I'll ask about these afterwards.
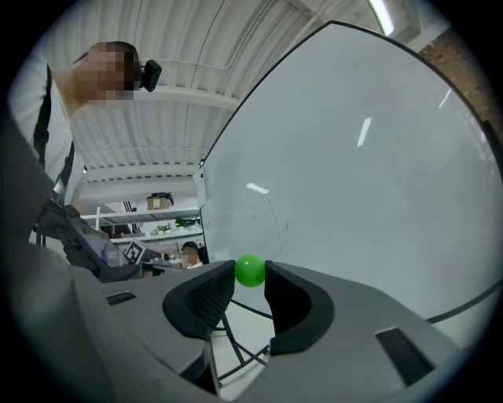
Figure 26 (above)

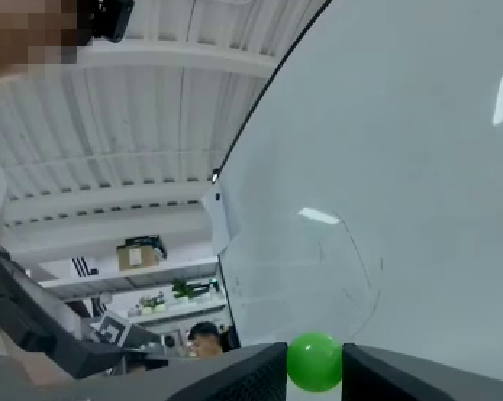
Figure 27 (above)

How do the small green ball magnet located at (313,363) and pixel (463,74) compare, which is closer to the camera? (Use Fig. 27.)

small green ball magnet located at (313,363)

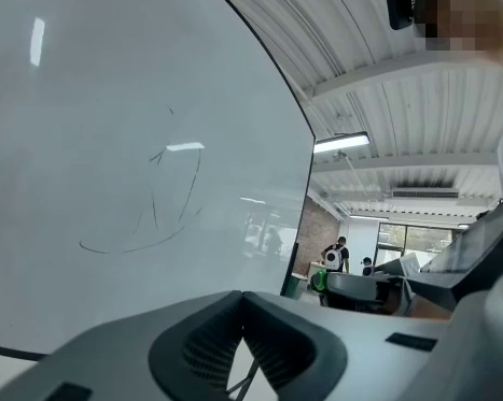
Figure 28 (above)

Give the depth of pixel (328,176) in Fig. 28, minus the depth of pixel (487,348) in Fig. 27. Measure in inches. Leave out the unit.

140.8

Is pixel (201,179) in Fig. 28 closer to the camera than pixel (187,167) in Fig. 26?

yes

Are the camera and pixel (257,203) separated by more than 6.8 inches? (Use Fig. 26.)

yes

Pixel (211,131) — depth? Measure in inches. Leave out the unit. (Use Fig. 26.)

74.9

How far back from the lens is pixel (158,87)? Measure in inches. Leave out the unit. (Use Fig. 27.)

71.0

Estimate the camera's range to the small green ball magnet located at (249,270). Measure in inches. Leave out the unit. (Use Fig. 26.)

4.0

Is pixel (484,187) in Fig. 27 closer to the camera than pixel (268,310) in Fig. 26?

yes

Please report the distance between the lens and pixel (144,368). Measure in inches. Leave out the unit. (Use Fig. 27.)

8.1

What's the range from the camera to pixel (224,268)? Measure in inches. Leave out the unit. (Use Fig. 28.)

15.5

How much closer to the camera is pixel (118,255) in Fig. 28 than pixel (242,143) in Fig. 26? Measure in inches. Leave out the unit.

11.1

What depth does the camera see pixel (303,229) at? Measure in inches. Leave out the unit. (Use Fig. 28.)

158.4

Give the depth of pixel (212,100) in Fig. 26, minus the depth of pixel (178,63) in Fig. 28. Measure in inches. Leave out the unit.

38.9

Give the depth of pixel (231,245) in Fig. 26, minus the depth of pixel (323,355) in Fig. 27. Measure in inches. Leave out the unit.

17.3

